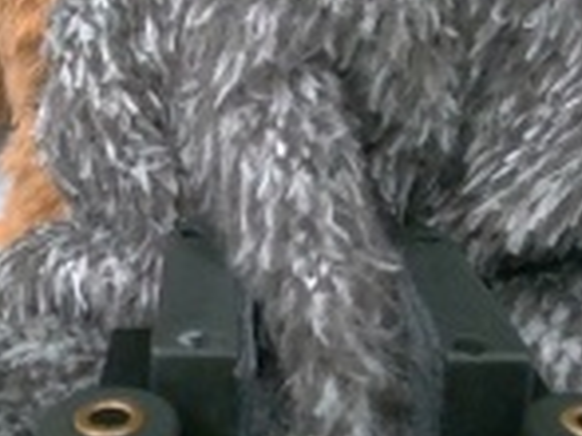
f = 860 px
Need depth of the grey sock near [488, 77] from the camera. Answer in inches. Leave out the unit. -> 4.3
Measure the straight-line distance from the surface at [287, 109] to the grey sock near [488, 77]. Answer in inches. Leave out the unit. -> 1.2
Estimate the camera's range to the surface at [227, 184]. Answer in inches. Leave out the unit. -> 3.7
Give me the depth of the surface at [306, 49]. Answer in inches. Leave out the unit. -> 3.8
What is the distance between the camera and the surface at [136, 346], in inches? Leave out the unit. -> 3.4
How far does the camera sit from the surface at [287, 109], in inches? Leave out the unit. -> 3.7
